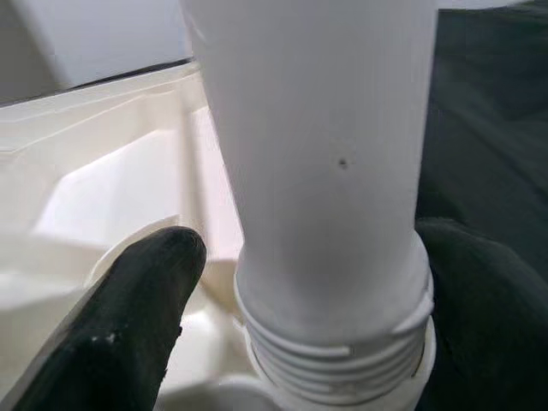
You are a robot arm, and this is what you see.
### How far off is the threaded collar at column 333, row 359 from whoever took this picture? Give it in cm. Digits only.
6.0

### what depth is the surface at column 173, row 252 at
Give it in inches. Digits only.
3.1

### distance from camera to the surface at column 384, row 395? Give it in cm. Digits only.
6.7

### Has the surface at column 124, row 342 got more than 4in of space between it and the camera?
no

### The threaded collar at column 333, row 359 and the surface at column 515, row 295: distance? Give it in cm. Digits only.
3.4

